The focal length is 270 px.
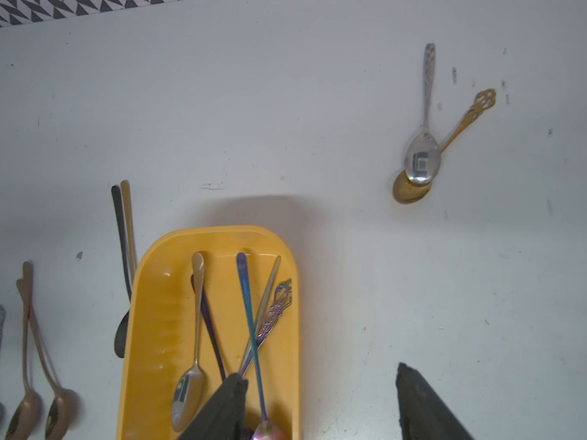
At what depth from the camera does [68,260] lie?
1.191ft

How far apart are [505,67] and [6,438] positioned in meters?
0.701

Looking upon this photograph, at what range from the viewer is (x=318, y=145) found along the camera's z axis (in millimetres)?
332

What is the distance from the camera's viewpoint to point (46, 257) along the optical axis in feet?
1.219

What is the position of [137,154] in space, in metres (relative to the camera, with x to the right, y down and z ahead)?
(-0.215, -0.083, 0.383)

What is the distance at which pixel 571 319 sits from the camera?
237mm

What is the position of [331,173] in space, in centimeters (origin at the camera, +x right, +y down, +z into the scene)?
(4.7, -5.1, 31.9)

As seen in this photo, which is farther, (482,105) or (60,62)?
(60,62)

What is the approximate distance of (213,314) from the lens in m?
0.303

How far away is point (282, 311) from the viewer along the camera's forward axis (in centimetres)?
28.6

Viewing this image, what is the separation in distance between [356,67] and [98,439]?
512 mm

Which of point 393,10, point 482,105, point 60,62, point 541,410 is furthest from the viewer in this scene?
point 60,62

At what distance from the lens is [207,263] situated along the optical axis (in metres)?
0.318

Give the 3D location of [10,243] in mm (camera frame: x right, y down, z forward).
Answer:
(-394, 32, 389)

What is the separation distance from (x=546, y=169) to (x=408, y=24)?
231 millimetres

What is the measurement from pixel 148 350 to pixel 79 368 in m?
0.130

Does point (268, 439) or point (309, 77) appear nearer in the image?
point (268, 439)

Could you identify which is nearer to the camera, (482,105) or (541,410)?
(541,410)

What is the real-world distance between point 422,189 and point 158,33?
1.467ft

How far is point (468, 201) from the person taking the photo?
28.1 cm

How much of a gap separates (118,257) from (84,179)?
0.127m

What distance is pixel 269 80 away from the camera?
36.9cm

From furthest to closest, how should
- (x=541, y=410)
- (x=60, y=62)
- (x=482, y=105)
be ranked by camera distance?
(x=60, y=62)
(x=482, y=105)
(x=541, y=410)
